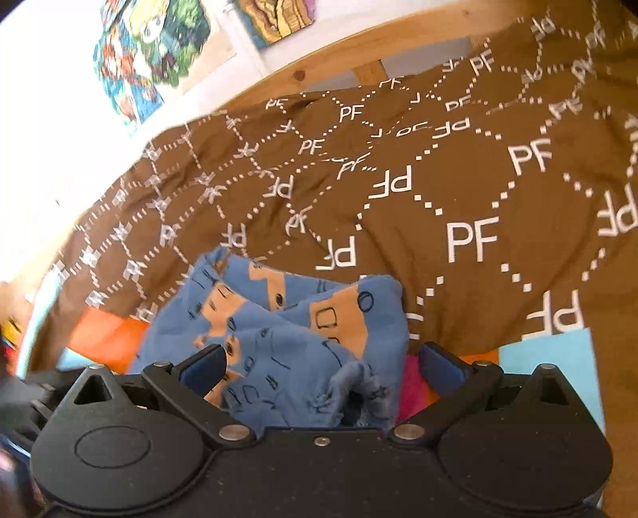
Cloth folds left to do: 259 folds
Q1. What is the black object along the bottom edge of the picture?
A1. A two-fingered gripper

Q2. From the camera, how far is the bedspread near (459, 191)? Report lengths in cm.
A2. about 17.0 cm

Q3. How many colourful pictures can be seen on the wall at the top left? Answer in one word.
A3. Two

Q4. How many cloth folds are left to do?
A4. There are 259 folds left to do.

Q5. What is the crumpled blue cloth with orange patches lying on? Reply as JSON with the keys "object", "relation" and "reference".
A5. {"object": "crumpled blue cloth", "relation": "on", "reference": "brown patterned bedspread"}

